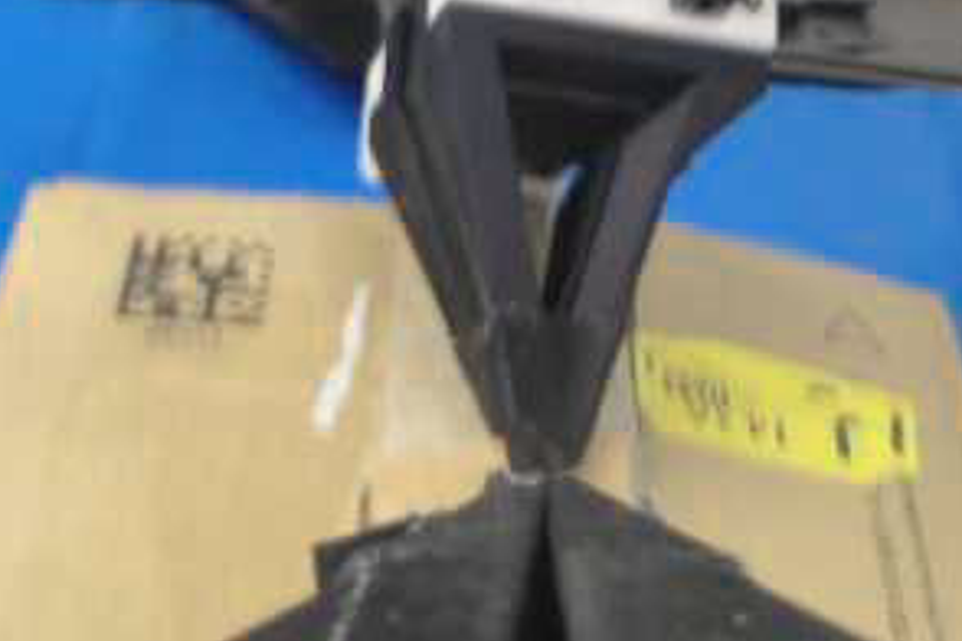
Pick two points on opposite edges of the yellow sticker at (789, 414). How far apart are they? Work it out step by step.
Real span ≈ 6.0 cm
Edge pixels: (636, 376), (918, 447)
Span in pixels = √((918 - 636)² + (447 - 376)²) = 291 px
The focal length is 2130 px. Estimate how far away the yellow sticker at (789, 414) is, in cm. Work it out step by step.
Depth = focal length × real span / span in pixels = 2130 × 6.0 / 291 = 43.9 cm
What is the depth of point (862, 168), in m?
0.75
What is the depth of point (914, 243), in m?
0.71
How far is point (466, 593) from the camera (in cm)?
11.5
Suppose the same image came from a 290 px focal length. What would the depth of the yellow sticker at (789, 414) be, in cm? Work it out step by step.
Depth = focal length × real span / span in pixels = 290 × 6.0 / 291 = 6.0 cm
